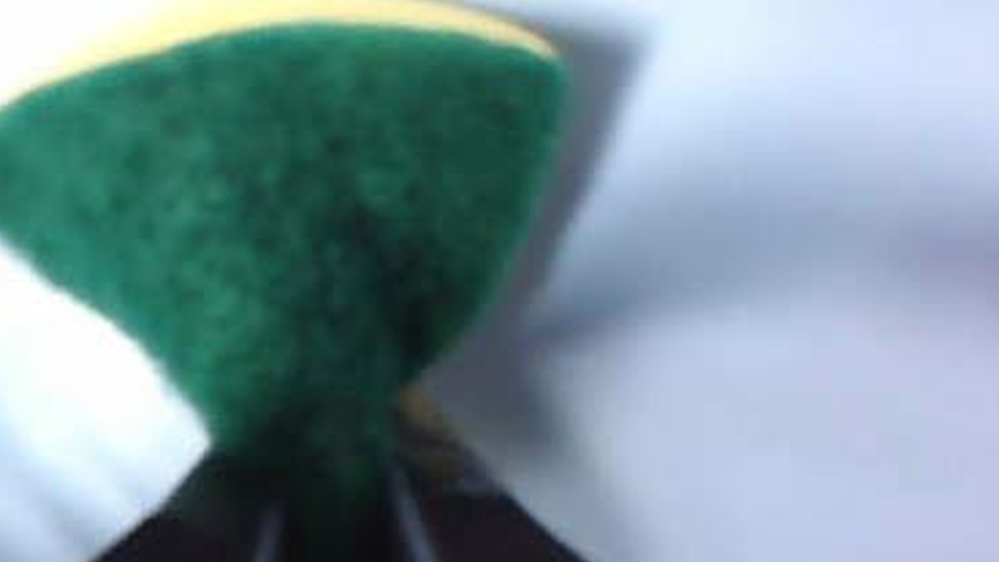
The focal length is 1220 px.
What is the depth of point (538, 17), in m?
0.149
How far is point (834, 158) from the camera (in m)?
0.150
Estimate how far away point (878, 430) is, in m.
0.159
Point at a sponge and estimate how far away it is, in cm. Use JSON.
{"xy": [286, 175], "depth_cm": 12.8}
